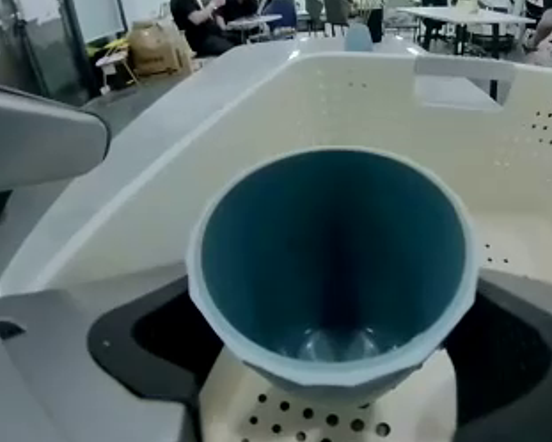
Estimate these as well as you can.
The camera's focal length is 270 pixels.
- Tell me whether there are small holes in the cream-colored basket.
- Yes, there are.
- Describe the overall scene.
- A gripper holds an empty blue cup over a cream-colored plastic basket with small holes in it. In the background is an indoor space with tables, chairs, a brown bag or box on the floor, and people seated at a table.
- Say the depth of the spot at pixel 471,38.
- 194.4 centimeters
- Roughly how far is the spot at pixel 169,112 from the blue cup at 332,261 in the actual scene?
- 49.5 centimeters
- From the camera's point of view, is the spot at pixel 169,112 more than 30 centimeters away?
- yes
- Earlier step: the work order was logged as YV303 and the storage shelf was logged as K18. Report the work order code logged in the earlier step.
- The work order was logged as YV303.
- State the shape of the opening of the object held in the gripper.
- The opening is round.
